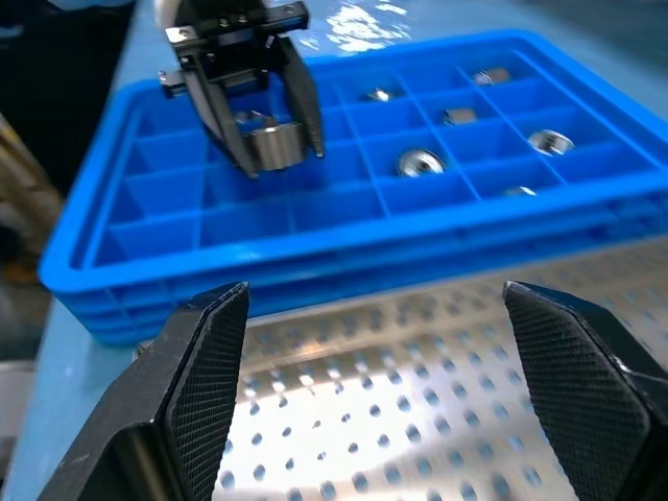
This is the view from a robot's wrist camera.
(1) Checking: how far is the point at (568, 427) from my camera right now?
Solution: Estimated at 75 millimeters.
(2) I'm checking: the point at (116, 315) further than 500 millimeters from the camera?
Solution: No
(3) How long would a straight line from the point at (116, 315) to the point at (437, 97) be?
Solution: 277 millimeters or so.
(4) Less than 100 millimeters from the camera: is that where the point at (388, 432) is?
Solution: No
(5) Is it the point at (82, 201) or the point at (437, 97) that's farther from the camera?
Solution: The point at (437, 97) is further away.
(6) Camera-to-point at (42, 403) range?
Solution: It's roughly 216 millimeters from the lens.
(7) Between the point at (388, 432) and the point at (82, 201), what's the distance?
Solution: Straight line: 213 millimeters.
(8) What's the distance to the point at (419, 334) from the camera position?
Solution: Around 220 millimeters.
